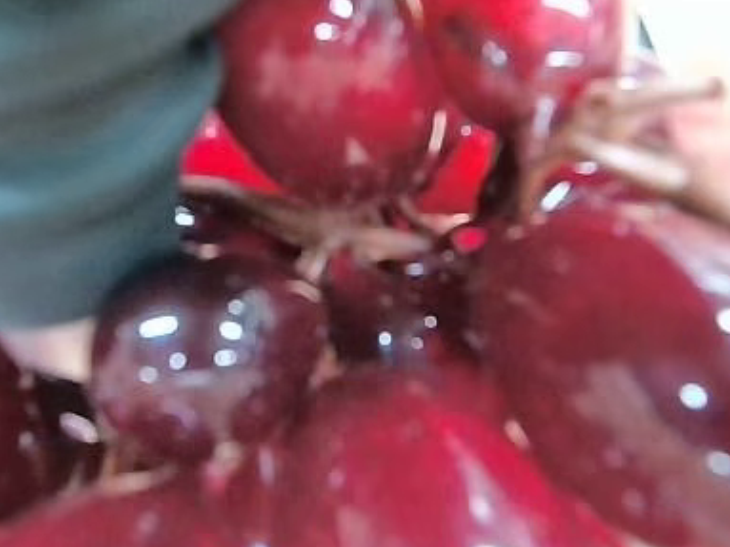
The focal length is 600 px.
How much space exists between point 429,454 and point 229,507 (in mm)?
25

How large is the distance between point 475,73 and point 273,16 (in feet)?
0.074

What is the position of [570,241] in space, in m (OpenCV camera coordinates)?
(0.022, -0.004, 0.068)

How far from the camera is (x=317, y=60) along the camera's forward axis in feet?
0.210

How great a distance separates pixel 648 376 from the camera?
2.50 inches

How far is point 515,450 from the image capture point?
0.072 meters

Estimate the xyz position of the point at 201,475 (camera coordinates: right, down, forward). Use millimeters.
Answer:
(-20, 25, 72)

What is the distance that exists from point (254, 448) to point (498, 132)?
0.047 meters

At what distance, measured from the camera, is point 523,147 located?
71 millimetres

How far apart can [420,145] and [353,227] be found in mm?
19

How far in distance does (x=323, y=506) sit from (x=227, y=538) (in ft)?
0.043

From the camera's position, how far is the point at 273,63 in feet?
0.213

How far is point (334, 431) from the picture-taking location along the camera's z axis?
0.238 ft

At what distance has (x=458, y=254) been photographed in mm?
84

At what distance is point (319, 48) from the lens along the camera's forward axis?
0.064 meters

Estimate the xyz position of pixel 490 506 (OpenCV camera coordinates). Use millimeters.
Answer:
(13, 24, 66)

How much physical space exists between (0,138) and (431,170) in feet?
0.160

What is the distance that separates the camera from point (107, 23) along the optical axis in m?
0.050
